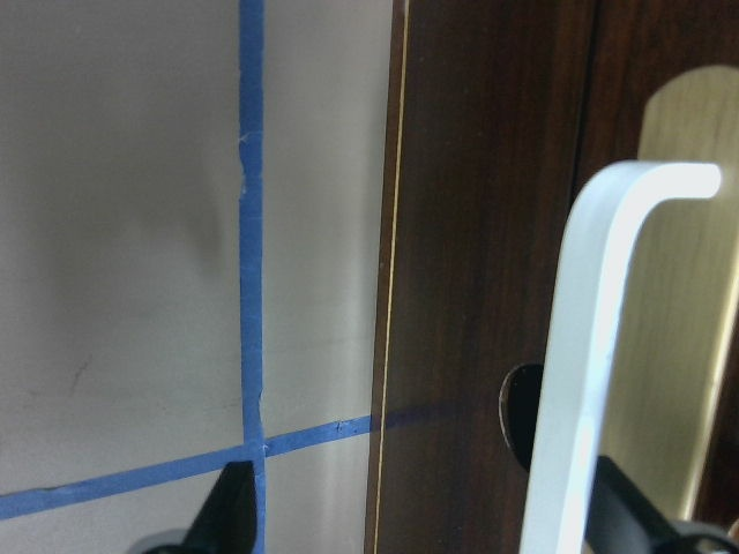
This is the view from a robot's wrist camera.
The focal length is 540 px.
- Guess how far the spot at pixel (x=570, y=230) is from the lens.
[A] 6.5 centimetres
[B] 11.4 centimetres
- B
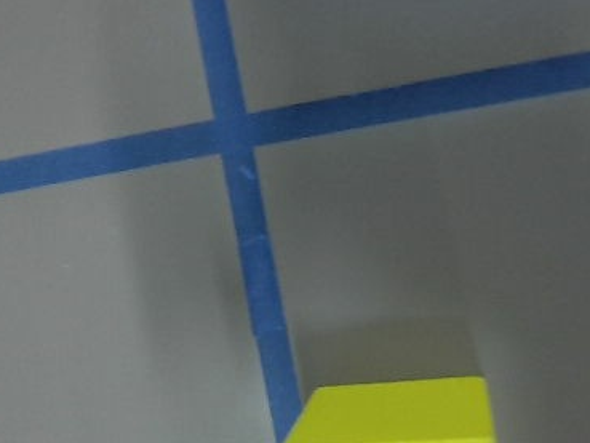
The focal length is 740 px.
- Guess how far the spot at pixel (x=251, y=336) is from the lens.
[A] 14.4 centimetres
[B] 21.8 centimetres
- B
